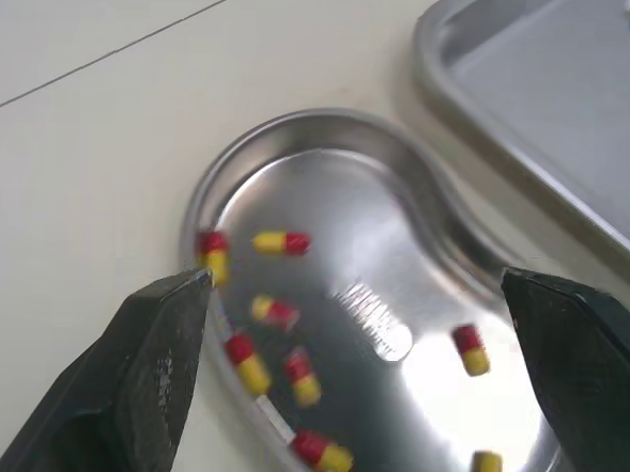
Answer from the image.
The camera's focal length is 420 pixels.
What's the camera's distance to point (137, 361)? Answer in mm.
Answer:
I'd say 61 mm.
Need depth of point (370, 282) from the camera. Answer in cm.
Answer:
17.2 cm or so.
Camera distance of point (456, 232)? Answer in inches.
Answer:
It's about 7.0 in away.
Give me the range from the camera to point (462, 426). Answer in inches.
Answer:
Its depth is about 5.8 in.
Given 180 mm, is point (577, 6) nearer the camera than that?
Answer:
No
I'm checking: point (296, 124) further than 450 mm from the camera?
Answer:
No
